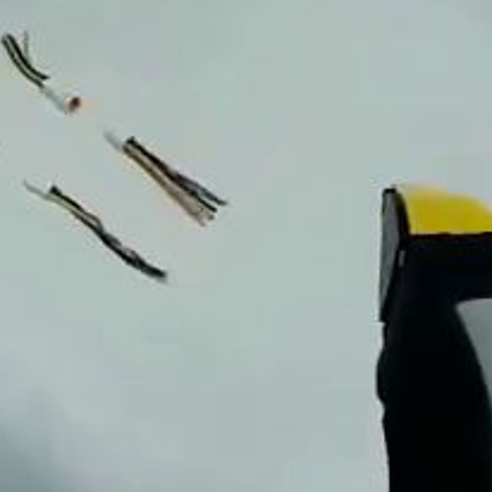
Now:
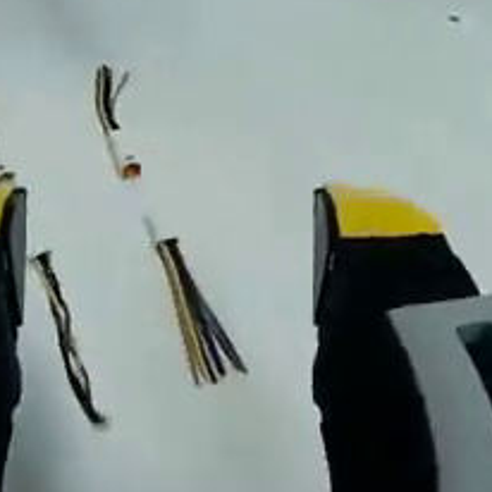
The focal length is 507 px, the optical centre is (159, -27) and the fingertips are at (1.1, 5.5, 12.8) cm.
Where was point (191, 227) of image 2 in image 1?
[141, 124]
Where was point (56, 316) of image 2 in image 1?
[88, 225]
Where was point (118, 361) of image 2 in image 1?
[147, 233]
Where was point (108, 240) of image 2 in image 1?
[87, 157]
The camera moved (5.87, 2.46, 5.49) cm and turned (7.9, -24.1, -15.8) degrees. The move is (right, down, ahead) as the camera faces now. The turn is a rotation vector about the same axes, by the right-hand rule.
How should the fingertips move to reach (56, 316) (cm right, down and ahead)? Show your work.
Same point in image 1: (88, 225)
Lens distortion: large, but it has little effect on this depth
Without the rotation = (88, 225) rotated by (-7.9, 24.1, 15.8) degrees = (222, 318)
Parallax in x = 222 − 56 = 166 px
Pixels from centre = 222 − 159 = 63 px
Depth = (focal length × move right − pixels from centre × move ahead) / parallax = (507 × 5.87 − 63 × 5.49) / 166 = (2976.09 − 345.87) / 166 = 2630.22 / 166 = 15.8 cm
Right of the camera ≈ -3.9 cm
Down from the camera ≈ 13.1 cm
Offset = (right, down, depth) − fingertips = (-3.9, 13.1, 15.8) − (1.1, 5.5, 12.8) = (-5.0, 7.6, 3.0) cm
Would the fingertips close on that exact spot? no
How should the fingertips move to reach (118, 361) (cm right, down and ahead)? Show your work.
Same point in image 1: (147, 233)
Lens distortion: large, but it has little effect on this depth
Without the rotation = (147, 233) rotated by (-7.9, 24.1, 15.8) degrees = (282, 362)
Parallax in x = 282 − 118 = 164 px
Pixels from centre = 282 − 159 = 123 px
Depth = (focal length × move right − pixels from centre × move ahead) / parallax = (507 × 5.87 − 123 × 5.49) / 164 = (2976.09 − 675.27) / 164 = 2300.82 / 164 = 14.0 cm
Right of the camera ≈ -1.4 cm
Down from the camera ≈ 13.7 cm
Offset = (right, down, depth) − fingertips = (-1.4, 13.7, 14.0) − (1.1, 5.5, 12.8) = (-2.5, 8.2, 1.2) cm
Would the fingertips close on that exact spot? no
